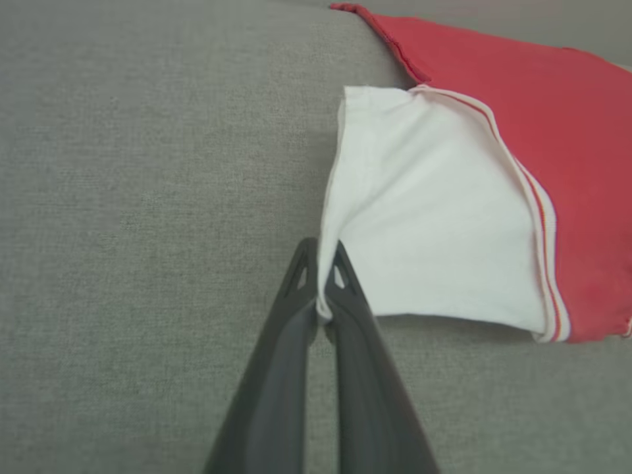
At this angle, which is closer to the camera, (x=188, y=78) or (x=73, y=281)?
(x=73, y=281)

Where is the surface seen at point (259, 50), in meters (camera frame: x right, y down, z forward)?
(-0.043, -0.140, 0.234)

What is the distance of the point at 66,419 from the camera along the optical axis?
12.9cm

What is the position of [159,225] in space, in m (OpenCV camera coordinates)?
(-0.082, -0.006, 0.165)

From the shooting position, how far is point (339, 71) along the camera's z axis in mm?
239

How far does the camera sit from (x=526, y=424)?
0.168 metres

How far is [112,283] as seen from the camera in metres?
0.150

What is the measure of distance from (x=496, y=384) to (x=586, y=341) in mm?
61

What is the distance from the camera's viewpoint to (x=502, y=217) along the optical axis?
165 millimetres

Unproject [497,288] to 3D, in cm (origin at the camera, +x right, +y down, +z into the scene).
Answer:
(9.0, 2.5, 16.0)

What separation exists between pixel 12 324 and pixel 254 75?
0.197 metres

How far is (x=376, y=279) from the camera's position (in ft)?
0.476

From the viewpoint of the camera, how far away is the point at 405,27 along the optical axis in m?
0.286

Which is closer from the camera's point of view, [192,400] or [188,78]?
[192,400]

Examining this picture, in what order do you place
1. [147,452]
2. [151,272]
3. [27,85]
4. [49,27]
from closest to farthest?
[147,452]
[151,272]
[27,85]
[49,27]

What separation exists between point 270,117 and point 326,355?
0.148 m

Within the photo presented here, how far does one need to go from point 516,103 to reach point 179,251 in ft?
0.867

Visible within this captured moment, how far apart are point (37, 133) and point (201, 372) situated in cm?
16.5

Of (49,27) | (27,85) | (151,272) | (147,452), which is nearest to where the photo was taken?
(147,452)

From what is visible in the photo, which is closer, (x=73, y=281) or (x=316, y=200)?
(x=73, y=281)

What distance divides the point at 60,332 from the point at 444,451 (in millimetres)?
186

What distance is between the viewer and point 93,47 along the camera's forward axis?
207 millimetres

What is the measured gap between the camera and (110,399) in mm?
135
